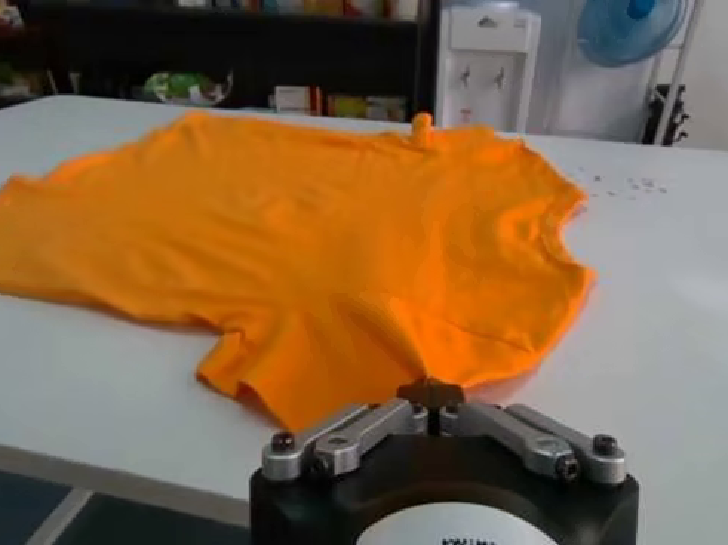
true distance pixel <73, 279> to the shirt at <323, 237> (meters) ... 0.19
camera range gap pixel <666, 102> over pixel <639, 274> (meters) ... 1.06
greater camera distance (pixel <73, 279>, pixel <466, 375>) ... pixel <73, 279>
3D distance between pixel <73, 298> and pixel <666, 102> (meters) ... 1.66
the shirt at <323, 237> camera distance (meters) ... 0.42
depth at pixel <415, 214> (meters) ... 0.45
